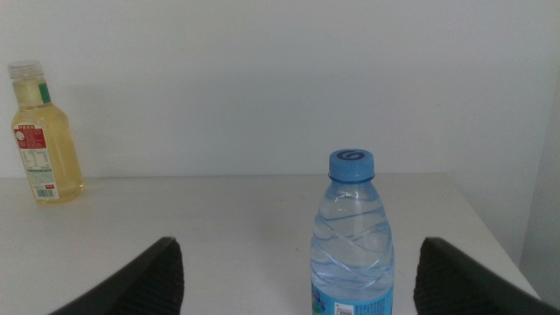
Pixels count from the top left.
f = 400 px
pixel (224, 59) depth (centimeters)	61
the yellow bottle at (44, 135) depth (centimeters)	56
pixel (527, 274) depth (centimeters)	67
